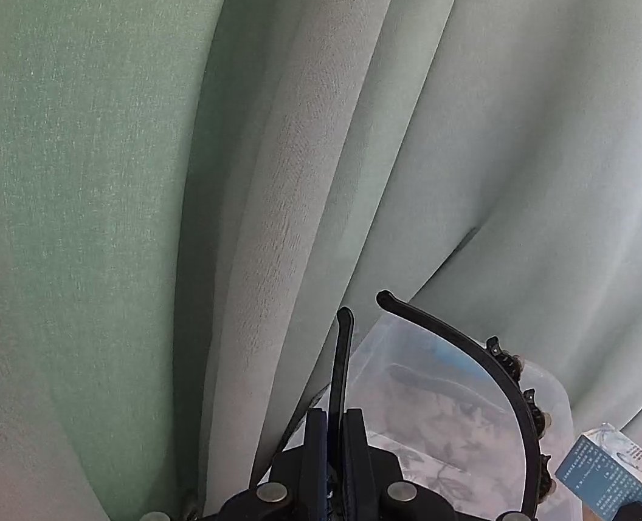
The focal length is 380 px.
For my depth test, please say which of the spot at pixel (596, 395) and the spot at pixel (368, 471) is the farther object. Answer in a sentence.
The spot at pixel (596, 395) is deeper.
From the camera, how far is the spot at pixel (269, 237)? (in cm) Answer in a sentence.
It's 18.6 cm away.
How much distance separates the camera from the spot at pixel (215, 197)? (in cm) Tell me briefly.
Depth: 20.7 cm.
